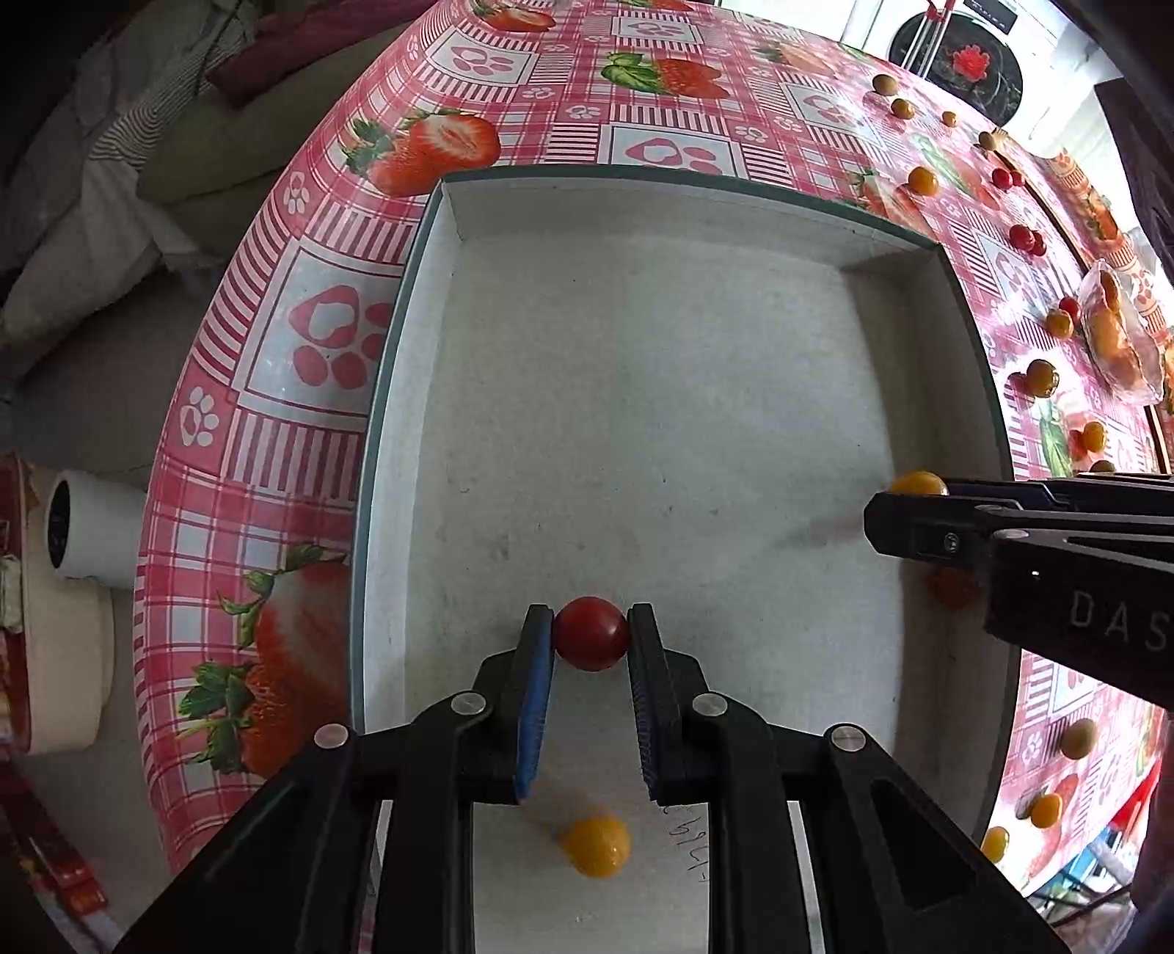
the red cherry tomato at <593, 637> depth (from camera) (centimetres) = 11
the red cherry tomato at <593, 637> est. width (centimetres) = 2
the orange fruit at <596, 846> observed depth (centimetres) = 10
the white tray at <650, 385> to the red cherry tomato at <593, 637> straight line (centimetres) = 8
